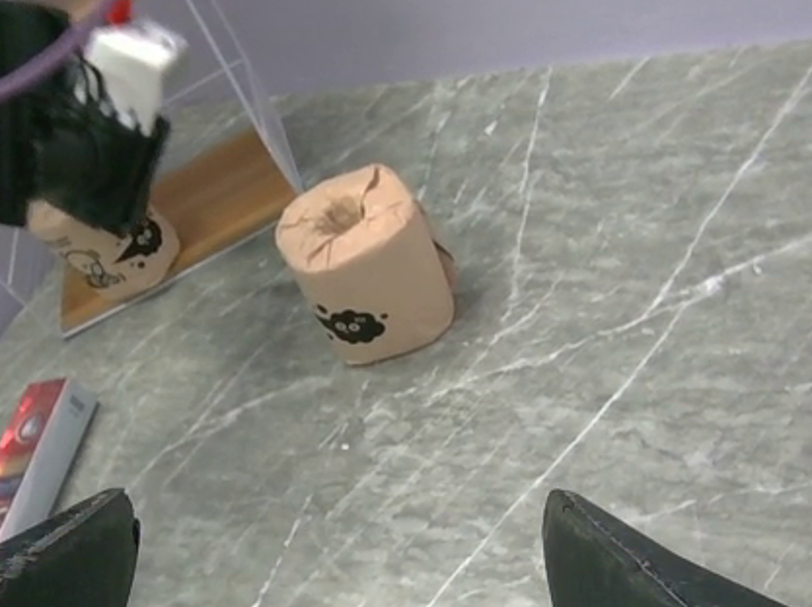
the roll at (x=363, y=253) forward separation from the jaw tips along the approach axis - 0.339 metres
